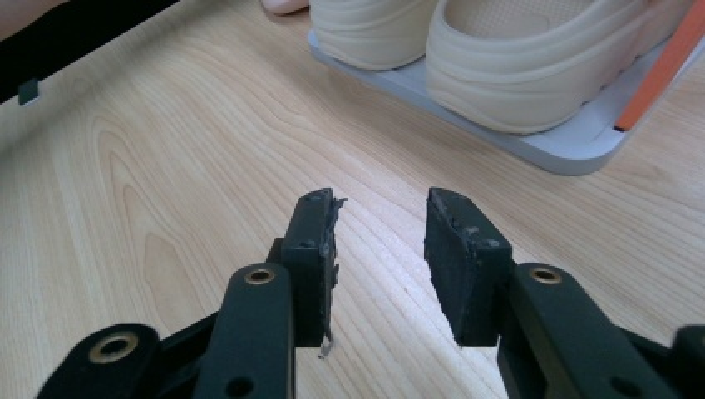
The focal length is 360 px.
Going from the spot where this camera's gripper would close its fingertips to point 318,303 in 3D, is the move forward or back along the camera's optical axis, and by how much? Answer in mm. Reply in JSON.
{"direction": "back", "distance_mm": 35}

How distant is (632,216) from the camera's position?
165 millimetres

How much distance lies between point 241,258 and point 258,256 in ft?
0.033

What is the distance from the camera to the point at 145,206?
0.812 ft

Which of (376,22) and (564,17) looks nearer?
(564,17)

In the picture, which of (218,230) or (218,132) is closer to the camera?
(218,230)

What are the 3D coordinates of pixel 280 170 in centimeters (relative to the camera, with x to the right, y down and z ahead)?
(-4.7, -1.9, 23.6)

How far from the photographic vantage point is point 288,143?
24.8 centimetres

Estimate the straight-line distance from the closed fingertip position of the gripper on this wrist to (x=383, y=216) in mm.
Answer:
85

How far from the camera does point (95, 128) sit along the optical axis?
322 millimetres

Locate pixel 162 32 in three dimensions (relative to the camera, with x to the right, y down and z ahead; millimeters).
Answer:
(-212, -187, 401)

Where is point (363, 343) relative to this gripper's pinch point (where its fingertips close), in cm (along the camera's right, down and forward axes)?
(-0.4, 5.8, 5.0)

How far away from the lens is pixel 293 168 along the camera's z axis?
0.234 meters

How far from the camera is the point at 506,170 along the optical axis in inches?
7.69

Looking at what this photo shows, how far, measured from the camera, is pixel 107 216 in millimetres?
251

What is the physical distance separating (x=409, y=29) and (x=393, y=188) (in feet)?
0.348

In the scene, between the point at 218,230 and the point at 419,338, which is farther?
the point at 218,230

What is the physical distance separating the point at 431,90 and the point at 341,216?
0.086 meters

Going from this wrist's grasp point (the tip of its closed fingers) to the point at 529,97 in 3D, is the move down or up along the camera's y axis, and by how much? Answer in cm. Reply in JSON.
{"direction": "up", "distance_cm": 5.5}

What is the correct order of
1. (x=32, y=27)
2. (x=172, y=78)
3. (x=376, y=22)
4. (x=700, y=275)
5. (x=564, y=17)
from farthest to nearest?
(x=32, y=27) → (x=172, y=78) → (x=376, y=22) → (x=564, y=17) → (x=700, y=275)

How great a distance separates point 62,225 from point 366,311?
0.774 feet

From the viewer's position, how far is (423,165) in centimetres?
21.1

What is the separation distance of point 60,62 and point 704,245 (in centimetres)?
59.8

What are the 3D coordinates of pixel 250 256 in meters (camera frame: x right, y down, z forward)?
(-0.057, 0.033, 0.204)

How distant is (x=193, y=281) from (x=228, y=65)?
0.209 metres

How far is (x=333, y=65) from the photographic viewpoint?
0.286 m

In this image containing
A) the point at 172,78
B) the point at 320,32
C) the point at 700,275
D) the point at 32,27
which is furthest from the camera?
the point at 32,27
